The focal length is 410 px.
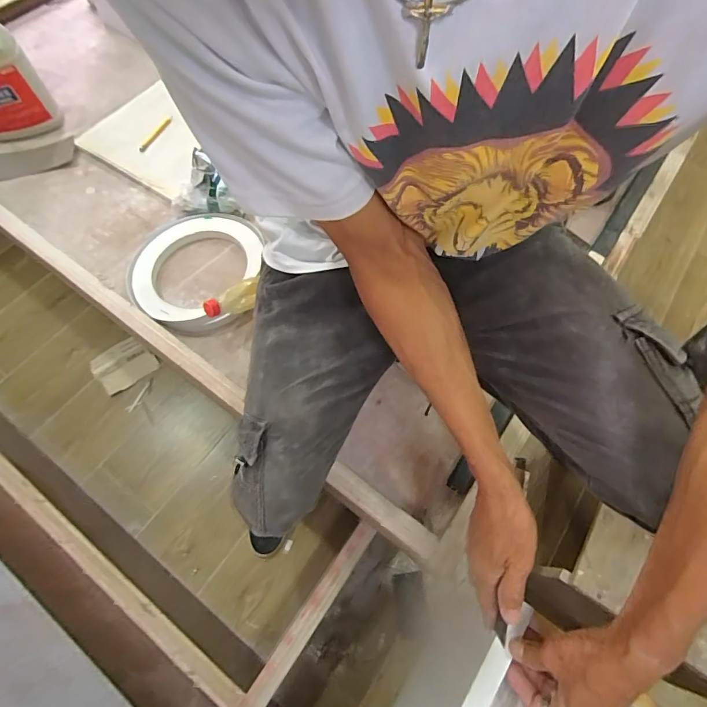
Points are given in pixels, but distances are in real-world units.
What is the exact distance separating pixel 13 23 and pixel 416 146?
183.8 centimetres

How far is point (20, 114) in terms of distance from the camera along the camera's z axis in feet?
3.320

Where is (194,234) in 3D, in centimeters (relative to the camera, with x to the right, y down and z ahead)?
(-33.8, -25.3, 86.3)

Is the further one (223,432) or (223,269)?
(223,432)

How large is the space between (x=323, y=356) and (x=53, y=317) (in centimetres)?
118.0

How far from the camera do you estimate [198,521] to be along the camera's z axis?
96.6cm

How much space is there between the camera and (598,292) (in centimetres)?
38.0

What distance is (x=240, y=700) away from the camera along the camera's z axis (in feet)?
2.152

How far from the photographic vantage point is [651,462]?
1.071ft

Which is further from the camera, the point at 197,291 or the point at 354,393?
the point at 197,291

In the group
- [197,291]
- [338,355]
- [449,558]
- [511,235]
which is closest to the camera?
[511,235]

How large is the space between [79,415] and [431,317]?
3.511 ft

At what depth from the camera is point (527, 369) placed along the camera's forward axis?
0.396m

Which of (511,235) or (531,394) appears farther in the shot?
(531,394)

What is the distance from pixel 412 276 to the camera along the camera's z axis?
0.362 meters

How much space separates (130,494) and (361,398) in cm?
80.2

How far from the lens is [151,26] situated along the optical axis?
0.195 meters

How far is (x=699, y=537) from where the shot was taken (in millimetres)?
266

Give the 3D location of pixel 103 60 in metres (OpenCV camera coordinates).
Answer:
(-0.739, -0.865, 1.203)

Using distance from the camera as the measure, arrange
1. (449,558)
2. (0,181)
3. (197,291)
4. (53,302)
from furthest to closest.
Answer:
(53,302) > (0,181) > (197,291) > (449,558)

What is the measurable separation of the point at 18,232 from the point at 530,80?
104.4cm

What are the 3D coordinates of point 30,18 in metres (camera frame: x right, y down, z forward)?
(-1.106, -1.148, 1.394)

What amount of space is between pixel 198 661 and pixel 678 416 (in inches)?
31.07
